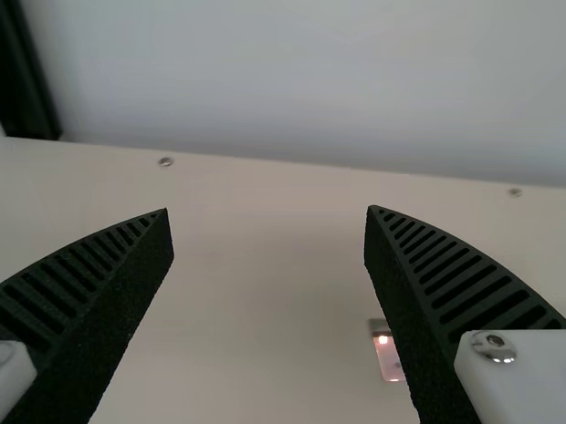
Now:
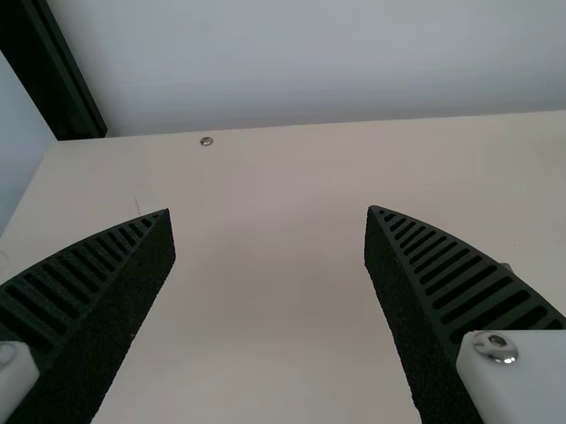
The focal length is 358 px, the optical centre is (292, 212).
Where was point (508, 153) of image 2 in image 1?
[446, 215]
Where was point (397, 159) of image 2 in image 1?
[348, 206]
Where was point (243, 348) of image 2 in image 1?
[172, 382]
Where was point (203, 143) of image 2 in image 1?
[162, 163]
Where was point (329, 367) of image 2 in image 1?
[255, 408]
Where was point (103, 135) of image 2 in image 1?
[57, 137]
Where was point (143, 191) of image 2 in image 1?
[91, 204]
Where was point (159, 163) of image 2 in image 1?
[113, 177]
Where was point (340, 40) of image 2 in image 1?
[309, 87]
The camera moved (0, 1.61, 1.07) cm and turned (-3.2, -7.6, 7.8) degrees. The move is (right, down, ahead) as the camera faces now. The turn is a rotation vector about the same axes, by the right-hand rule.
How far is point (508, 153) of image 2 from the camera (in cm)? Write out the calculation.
Same point in image 1: (446, 215)
Lens distortion: small
Without the rotation = (446, 215) rotated by (3.2, 7.6, -7.8) degrees = (504, 169)
Disparity in y = 169 − 153 = 16 px
Pixels from centre = 169 − 212 = -43 px
Depth = (focal length × move down − pixels from centre × move ahead) / disparity = (358 × 1.61 − (-43) × 1.07) / 16 = (576.38 − (-46.01)) / 16 = 622.39 / 16 = 38.9 cm
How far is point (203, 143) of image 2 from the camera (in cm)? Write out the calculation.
Same point in image 1: (162, 163)
Lens distortion: small
Without the rotation = (162, 163) rotated by (3.2, 7.6, -7.8) degrees = (206, 159)
Disparity in y = 159 − 143 = 16 px
Pixels from centre = 159 − 212 = -53 px
Depth = (focal length × move down − pixels from centre × move ahead) / disparity = (358 × 1.61 − (-53) × 1.07) / 16 = (576.38 − (-56.71)) / 16 = 633.09 / 16 = 39.6 cm
